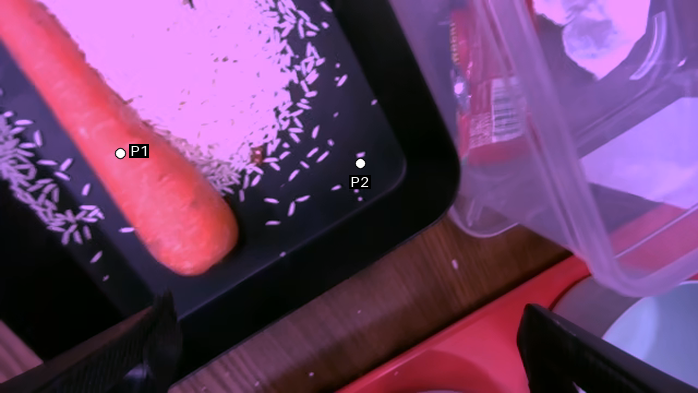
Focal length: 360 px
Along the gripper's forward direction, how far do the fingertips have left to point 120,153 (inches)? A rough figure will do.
2 inches

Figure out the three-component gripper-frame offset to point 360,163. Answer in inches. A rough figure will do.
Right 0 inches, up 0 inches and forward 4 inches

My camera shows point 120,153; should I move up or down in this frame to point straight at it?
Up

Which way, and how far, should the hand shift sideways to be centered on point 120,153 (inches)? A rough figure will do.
Left 3 inches

